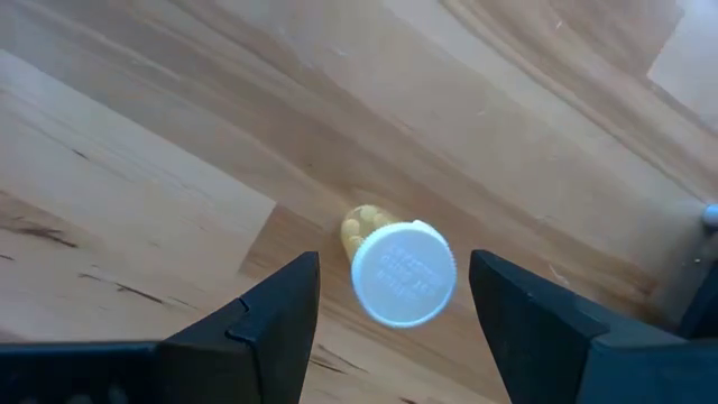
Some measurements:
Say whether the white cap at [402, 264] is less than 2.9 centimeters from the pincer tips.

Yes.

